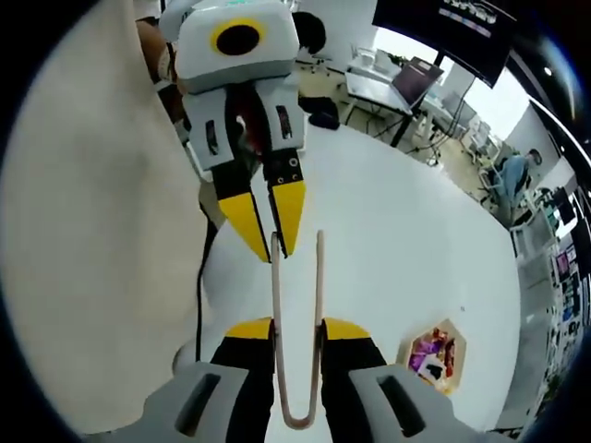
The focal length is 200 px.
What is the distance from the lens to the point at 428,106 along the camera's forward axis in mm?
1344

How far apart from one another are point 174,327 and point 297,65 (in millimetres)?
4703

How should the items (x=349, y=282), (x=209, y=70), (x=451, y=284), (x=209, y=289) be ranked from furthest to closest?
(x=451, y=284)
(x=349, y=282)
(x=209, y=289)
(x=209, y=70)

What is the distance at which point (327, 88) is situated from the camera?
8.512ft

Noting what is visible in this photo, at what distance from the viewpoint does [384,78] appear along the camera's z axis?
1.307 metres

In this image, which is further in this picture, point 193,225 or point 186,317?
point 193,225

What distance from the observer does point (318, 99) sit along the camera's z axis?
32.69 inches

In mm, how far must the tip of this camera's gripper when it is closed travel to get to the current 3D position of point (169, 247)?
176

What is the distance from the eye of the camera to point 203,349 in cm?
23.3

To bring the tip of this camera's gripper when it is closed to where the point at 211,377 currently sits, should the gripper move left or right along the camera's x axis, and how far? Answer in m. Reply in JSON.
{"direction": "left", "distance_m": 0.042}

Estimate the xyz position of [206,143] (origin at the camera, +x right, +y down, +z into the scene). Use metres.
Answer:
(-0.059, -0.053, 0.106)

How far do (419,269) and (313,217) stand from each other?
0.264 metres

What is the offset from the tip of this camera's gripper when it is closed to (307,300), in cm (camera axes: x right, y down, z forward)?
(0.2, 6.4, 17.5)

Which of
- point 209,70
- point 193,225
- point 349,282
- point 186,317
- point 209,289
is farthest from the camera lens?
point 349,282

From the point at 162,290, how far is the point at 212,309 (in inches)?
4.54

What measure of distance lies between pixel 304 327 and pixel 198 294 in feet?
0.563

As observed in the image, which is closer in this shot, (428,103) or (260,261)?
(260,261)

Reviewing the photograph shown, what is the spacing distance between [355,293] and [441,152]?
326.5 cm

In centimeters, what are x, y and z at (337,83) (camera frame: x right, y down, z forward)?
(70.8, -264.6, 282.8)

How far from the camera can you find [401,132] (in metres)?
0.774

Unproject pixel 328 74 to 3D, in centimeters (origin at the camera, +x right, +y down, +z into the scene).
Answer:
(60.9, -318.5, 311.1)

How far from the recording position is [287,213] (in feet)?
0.388

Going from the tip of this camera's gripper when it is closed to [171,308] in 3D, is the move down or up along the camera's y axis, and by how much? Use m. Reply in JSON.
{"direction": "down", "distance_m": 0.042}

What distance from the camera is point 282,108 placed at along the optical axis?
114 mm

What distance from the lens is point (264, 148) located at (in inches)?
4.91

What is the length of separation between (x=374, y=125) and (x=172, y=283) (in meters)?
2.644

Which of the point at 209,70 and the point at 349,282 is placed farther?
the point at 349,282
